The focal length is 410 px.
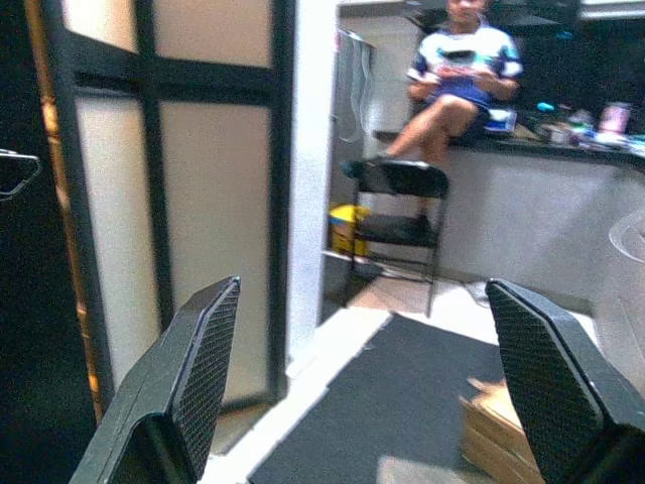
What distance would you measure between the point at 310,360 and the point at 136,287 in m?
0.707

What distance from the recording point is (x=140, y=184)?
0.883m

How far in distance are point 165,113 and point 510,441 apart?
109.9cm

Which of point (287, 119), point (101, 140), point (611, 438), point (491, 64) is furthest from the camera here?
point (491, 64)

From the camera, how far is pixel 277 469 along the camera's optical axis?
3.438 ft

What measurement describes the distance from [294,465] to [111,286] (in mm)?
650

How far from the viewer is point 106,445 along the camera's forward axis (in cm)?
6.2

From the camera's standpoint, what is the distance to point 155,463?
0.218ft

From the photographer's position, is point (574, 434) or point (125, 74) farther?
point (125, 74)

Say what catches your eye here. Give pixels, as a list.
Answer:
- seated person [459, 85]

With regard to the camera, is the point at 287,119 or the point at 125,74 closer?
the point at 125,74

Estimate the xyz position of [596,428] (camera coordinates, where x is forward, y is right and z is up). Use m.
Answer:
(0.067, 0.045, -0.031)

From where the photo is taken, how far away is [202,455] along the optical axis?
7.9 cm

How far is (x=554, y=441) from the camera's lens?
7.7 cm

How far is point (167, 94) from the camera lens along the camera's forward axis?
2.917 feet

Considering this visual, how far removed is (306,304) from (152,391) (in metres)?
1.258

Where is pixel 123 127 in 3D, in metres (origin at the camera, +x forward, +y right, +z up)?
(0.827, -0.405, 0.220)

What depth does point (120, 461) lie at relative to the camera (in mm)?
60
